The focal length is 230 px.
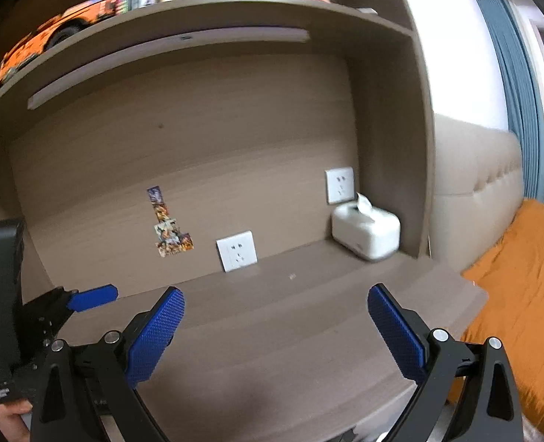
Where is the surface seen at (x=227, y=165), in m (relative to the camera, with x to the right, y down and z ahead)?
(-0.095, -0.120, 0.476)

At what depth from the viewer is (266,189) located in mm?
523

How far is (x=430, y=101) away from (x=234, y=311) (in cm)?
57.5

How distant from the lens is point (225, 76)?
0.408m

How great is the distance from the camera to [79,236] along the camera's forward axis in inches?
15.66

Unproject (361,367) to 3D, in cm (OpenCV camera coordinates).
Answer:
(12.5, 20.5, 25.4)

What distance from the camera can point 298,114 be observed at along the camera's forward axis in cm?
48.8

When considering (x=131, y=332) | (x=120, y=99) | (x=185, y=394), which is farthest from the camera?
(x=120, y=99)

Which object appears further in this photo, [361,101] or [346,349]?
[361,101]

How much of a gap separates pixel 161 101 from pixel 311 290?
495 millimetres

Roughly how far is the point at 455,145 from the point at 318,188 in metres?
0.502

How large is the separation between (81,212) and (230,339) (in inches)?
17.01

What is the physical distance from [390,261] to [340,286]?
0.146m

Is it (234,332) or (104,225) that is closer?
(234,332)

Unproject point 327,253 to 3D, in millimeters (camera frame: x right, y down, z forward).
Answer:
(139, 79, 553)

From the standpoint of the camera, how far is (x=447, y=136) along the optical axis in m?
0.518

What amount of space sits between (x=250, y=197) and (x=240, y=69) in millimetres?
295

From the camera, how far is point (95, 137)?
0.354 metres

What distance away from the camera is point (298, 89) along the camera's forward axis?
0.467 meters

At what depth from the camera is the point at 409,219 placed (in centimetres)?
45.3

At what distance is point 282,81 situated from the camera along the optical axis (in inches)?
17.73

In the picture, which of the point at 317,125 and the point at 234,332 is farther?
the point at 317,125

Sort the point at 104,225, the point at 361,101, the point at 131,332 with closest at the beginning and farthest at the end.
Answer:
the point at 131,332
the point at 104,225
the point at 361,101
